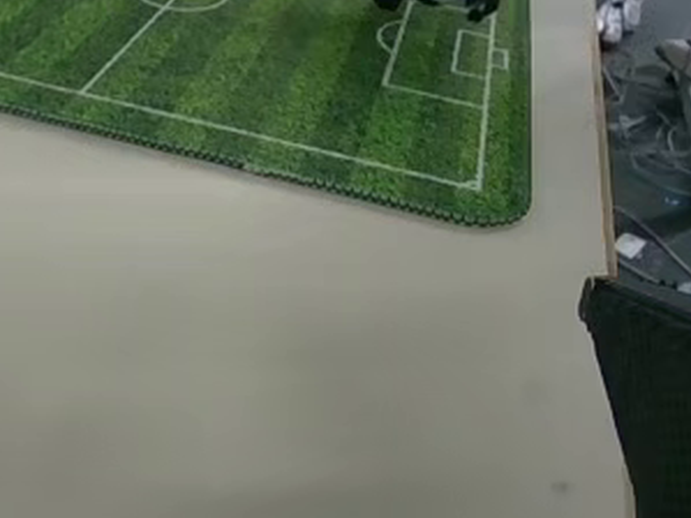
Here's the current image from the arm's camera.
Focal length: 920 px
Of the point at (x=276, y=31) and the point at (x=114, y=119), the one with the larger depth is the point at (x=276, y=31).
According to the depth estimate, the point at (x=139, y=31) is 271 millimeters from the camera.
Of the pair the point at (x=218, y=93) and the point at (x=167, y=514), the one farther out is the point at (x=218, y=93).
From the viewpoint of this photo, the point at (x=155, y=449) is 147 millimeters away.
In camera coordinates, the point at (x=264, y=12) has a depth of 298 millimeters.
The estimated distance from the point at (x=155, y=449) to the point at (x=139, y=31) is 163 millimeters.
